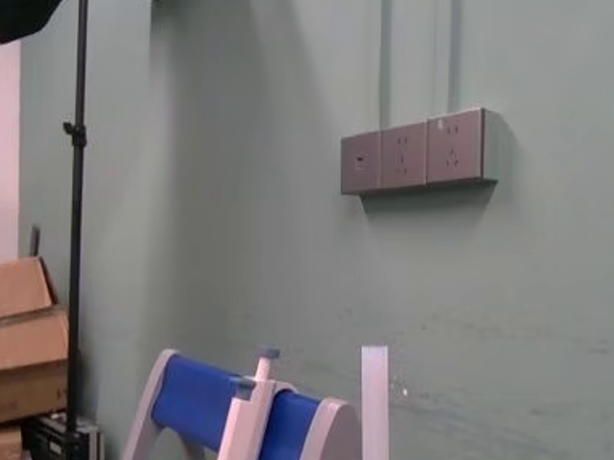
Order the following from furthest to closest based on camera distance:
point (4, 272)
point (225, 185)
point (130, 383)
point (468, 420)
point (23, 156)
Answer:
point (23, 156) > point (4, 272) > point (130, 383) > point (225, 185) > point (468, 420)

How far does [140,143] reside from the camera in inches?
64.03

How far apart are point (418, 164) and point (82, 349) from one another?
1389mm

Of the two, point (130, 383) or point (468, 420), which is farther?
point (130, 383)

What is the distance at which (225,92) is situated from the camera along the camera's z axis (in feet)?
4.312

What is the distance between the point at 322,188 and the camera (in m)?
1.057

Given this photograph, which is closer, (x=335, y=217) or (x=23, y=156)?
(x=335, y=217)

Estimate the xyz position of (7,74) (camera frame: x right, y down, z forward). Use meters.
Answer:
(-1.152, -0.593, 2.545)

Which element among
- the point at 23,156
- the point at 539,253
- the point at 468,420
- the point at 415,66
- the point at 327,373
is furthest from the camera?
the point at 23,156

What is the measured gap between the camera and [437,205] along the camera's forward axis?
0.861 metres

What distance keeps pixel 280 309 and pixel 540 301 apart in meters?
0.514

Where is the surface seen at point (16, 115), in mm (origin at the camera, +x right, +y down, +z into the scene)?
(-1125, -442, 2552)

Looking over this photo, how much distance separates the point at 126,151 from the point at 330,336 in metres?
0.929

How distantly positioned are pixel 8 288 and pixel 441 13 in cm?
143.6

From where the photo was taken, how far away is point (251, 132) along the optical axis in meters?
1.230

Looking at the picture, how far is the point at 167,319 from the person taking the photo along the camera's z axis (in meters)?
1.462

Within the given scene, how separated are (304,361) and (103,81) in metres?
1.151

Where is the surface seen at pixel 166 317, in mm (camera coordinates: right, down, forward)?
(-324, 204, 1470)

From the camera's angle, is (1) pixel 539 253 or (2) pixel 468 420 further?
(2) pixel 468 420

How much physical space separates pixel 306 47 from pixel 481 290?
549 mm

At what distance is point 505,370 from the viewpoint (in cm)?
75.7

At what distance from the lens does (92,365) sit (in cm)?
182.0

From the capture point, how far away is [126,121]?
67.13 inches
